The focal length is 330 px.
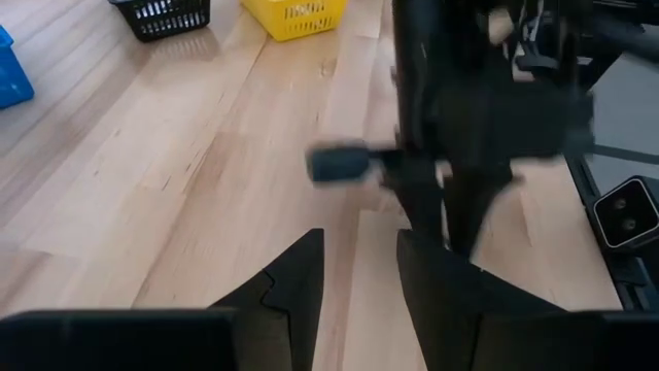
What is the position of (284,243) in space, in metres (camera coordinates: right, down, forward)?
(-0.035, 0.041, 0.249)

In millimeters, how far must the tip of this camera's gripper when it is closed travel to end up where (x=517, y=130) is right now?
93

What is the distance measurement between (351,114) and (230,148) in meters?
0.125

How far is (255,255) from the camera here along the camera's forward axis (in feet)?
0.791

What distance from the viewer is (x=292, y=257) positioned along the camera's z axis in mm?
84

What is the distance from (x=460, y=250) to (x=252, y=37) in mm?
348

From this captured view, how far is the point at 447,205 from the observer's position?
0.719 ft

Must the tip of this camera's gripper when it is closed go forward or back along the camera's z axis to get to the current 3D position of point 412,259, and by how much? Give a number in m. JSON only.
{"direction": "back", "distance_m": 0.021}

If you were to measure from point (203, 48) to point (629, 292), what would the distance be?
46.4cm

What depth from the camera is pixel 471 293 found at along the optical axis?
64 mm

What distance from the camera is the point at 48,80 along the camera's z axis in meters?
0.335

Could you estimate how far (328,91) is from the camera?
1.179ft

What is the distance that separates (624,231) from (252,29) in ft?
1.420

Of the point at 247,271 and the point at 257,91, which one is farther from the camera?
the point at 257,91

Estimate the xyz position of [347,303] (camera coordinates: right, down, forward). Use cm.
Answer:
(1.0, 7.8, 22.6)

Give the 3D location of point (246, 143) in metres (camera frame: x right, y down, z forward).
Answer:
(-0.078, -0.041, 0.305)

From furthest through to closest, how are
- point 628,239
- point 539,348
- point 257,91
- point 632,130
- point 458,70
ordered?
point 632,130, point 257,91, point 628,239, point 458,70, point 539,348

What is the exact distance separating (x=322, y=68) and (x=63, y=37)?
0.988 feet

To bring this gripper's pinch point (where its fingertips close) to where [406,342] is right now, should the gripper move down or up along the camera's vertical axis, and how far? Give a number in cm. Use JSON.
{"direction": "down", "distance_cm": 8.0}

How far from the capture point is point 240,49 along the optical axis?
39.3 centimetres

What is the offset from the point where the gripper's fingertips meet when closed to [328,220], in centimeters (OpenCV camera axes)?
(-1.3, 0.6, 15.4)

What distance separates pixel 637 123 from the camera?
1592mm

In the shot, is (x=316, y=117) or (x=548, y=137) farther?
(x=316, y=117)

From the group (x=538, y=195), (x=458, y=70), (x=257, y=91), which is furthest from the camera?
(x=257, y=91)

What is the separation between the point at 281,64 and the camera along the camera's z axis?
0.382 m

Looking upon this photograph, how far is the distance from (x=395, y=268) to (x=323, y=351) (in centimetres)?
7.7

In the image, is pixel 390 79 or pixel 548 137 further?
pixel 390 79
